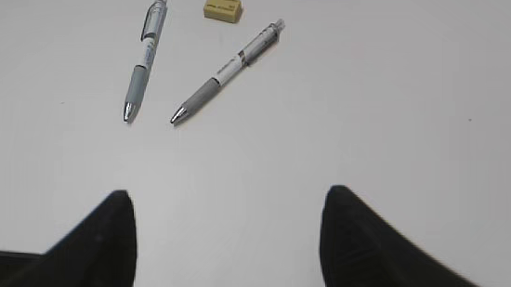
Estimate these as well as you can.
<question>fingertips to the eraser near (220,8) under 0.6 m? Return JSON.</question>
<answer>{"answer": true}</answer>
